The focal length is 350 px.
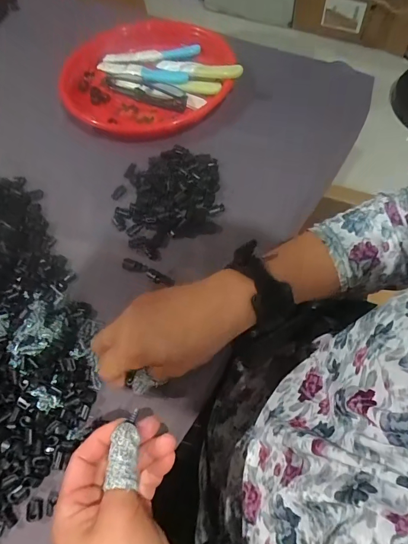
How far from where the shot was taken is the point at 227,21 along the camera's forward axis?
187.1 centimetres

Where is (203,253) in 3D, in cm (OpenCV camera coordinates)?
(-0.1, -2.1, 39.9)

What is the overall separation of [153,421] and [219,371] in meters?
0.12

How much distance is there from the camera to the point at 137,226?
41.7 centimetres

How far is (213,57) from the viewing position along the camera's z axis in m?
0.58

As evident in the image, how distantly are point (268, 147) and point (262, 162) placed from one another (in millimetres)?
33

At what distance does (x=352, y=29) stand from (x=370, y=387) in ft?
6.32

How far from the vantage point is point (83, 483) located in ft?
0.85

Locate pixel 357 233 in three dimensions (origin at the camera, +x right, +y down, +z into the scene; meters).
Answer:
(0.131, -0.033, 0.300)

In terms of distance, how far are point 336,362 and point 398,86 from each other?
1.46 meters

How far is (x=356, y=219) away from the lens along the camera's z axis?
0.31 metres

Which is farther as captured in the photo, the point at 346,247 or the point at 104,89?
the point at 104,89

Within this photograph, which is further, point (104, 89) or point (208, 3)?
point (208, 3)

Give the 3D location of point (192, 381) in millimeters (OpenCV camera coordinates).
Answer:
(-11, 101, 325)

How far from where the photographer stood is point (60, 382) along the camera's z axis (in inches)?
12.63

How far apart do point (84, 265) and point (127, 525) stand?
263 millimetres

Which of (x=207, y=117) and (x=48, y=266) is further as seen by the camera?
(x=207, y=117)

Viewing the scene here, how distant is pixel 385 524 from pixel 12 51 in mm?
960

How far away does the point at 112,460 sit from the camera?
253 millimetres

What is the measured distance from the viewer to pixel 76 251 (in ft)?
1.35

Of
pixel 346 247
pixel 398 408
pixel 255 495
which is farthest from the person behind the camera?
pixel 346 247

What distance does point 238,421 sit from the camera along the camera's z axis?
39.2cm

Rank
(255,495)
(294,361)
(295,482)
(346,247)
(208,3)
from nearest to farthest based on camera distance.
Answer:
(295,482) → (255,495) → (346,247) → (294,361) → (208,3)
